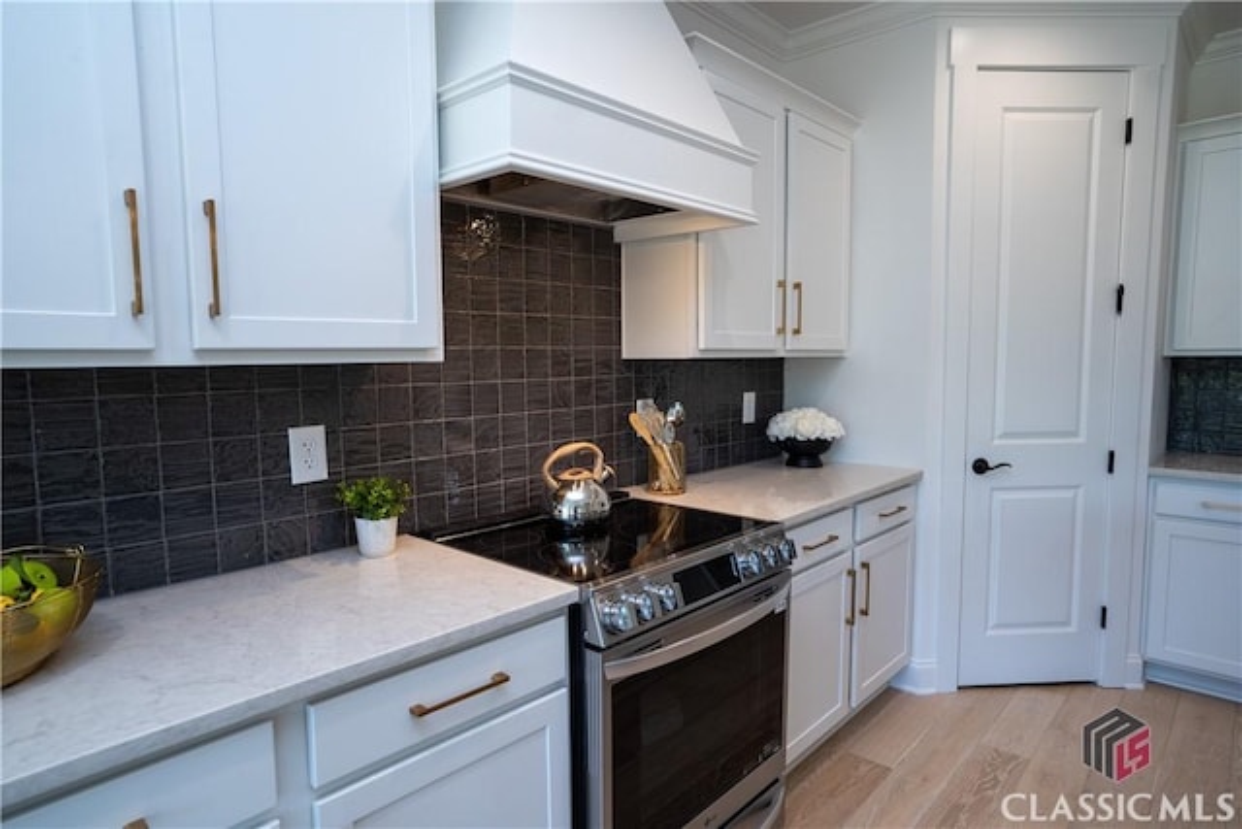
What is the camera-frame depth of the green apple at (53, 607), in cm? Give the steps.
Opposite edges: (28, 607), (77, 607)
Actual size parallel to the image plane ≈ 6.8 cm
Apparent size = 77 - 28 = 49 px
Focal length ≈ 710 px
Depth = focal length × actual size / apparent size = 710 × 6.8 / 49 = 98.5 cm
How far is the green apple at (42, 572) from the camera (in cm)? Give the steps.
Opposite edges: (23, 575), (57, 575)
Actual size parallel to the image plane ≈ 5.0 cm
Apparent size = 57 - 23 = 34 px
Depth = focal length × actual size / apparent size = 710 × 5.0 / 34 = 104.4 cm
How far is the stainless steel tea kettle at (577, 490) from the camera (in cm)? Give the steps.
Opposite edges: (576, 441), (576, 529)
Actual size parallel to the image plane ≈ 22.5 cm
Apparent size = 529 - 441 = 88 px
Depth = focal length × actual size / apparent size = 710 × 22.5 / 88 = 181.5 cm
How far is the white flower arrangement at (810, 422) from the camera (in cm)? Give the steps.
Opposite edges: (766, 429), (844, 429)
Actual size parallel to the image plane ≈ 30.6 cm
Apparent size = 844 - 766 = 78 px
Depth = focal length × actual size / apparent size = 710 × 30.6 / 78 = 278.5 cm
